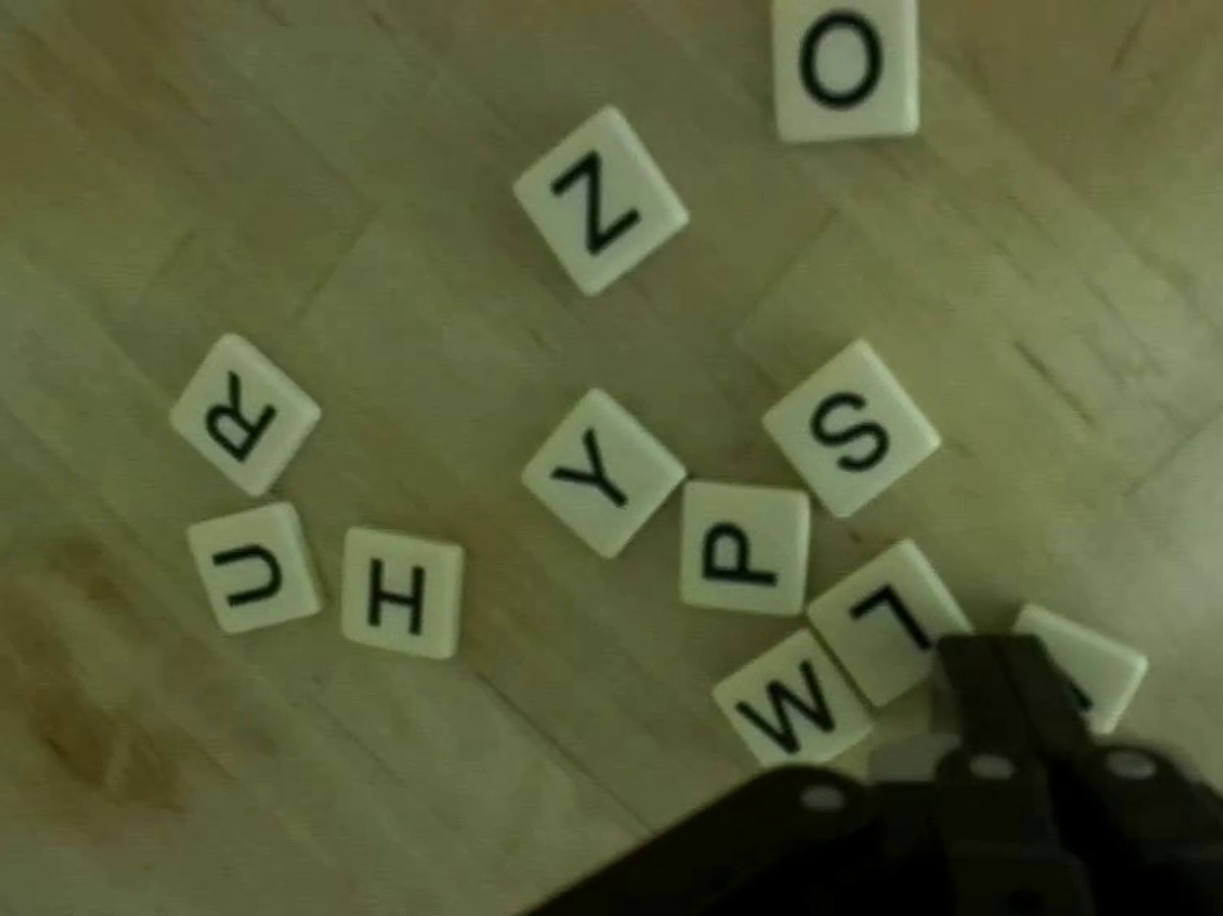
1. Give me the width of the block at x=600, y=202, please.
Somewhere near 0.7 in.
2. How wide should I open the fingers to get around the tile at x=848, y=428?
About 0.7 in, judging by the image.
